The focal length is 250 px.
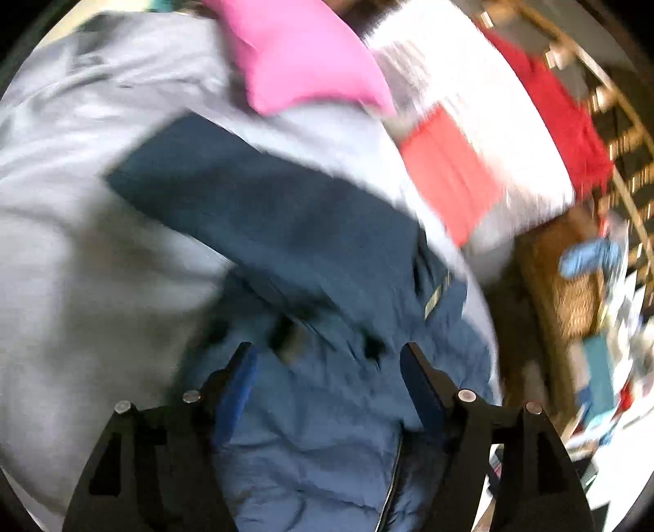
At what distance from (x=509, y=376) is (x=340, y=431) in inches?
38.76

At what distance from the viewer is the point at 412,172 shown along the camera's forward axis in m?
0.67

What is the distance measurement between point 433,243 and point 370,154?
0.856 ft

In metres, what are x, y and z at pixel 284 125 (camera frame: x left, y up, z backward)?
(0.069, 0.256, -0.352)

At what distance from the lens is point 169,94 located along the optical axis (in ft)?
0.69

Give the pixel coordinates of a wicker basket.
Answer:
(572, 286)

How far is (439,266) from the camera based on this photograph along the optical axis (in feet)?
1.14

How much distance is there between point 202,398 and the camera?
0.220ft

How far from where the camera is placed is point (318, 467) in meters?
0.14

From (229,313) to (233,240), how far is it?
53mm

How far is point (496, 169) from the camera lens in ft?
2.37

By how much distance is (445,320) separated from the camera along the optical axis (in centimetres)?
35.3

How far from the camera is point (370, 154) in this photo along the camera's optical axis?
459 millimetres

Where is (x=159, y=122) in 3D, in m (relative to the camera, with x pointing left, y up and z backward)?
(0.171, 0.163, -0.175)

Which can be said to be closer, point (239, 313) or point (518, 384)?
point (239, 313)

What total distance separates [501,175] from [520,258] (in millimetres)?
347

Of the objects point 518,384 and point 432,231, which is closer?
point 432,231

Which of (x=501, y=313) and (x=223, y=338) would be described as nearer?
(x=223, y=338)
